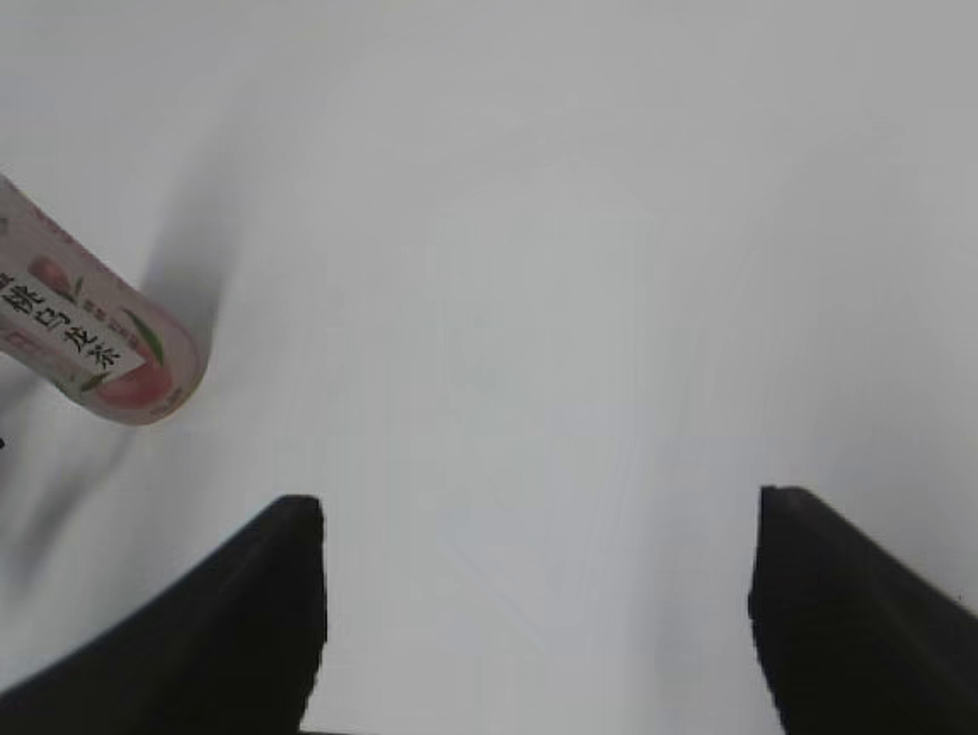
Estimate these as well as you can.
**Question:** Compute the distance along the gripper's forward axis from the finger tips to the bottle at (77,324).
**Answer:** Approximately 258 mm.

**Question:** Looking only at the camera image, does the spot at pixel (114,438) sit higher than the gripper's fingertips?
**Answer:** Yes.

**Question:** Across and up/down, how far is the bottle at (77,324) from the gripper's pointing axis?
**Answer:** Go 202 mm to the left and 61 mm down.

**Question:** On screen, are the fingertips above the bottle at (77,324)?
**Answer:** No.

